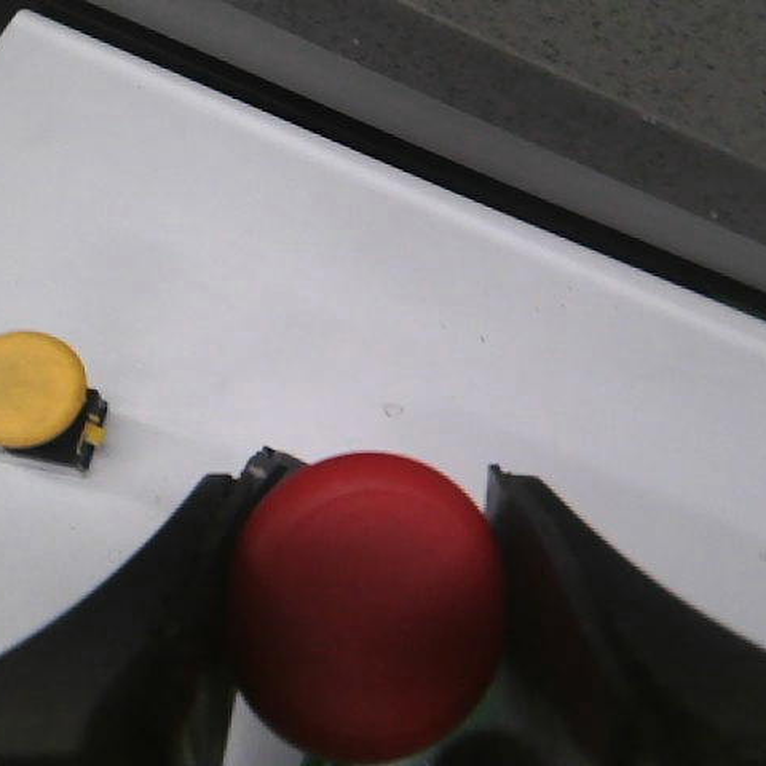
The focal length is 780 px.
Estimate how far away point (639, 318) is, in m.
0.381
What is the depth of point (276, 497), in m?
0.108
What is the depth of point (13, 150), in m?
0.344
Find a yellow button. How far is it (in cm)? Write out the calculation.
Pixel: (19, 386)
Edge pixels: (20, 332), (20, 447)
Size in the image = 447 - 332 = 115 px
Physical size ≈ 3.6 cm
Distance from the camera = focal length * physical size / size in the image = 780 * 3.6 / 115 = 24.4 cm
